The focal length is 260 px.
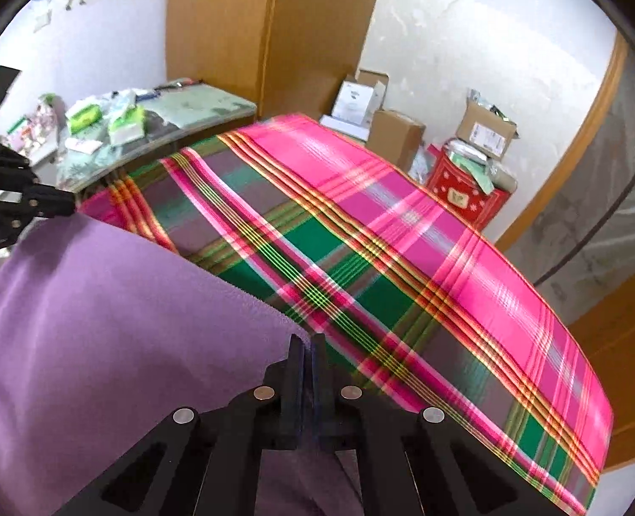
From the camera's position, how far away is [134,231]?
7.36 inches

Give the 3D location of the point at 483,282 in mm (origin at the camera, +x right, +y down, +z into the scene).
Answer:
(169, 23, 227)

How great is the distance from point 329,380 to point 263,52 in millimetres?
886

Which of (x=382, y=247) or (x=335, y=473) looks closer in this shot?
(x=335, y=473)

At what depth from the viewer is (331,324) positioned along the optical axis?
17.4 centimetres

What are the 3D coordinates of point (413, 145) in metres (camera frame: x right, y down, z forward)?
(0.360, -0.425, 0.876)

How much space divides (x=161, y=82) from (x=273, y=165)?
4.628ft

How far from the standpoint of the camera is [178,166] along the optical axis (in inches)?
9.46

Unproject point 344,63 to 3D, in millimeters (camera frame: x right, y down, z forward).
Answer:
(123, -846, 900)

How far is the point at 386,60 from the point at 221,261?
3.838 ft

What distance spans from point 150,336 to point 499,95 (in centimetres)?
115.6

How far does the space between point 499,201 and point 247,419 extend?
947 millimetres

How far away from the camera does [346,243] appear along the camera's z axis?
22.2cm

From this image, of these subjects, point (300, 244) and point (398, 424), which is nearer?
point (398, 424)

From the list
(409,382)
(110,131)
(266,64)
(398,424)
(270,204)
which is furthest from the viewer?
(266,64)

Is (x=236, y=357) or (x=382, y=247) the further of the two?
(x=382, y=247)

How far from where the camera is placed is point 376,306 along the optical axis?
0.19 metres

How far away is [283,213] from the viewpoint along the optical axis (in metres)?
0.23

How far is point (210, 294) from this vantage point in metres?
0.15

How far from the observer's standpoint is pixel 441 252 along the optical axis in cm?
23.9

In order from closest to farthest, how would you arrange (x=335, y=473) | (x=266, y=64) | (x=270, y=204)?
(x=335, y=473), (x=270, y=204), (x=266, y=64)

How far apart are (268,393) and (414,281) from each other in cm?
17.0

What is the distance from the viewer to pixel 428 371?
16.5cm
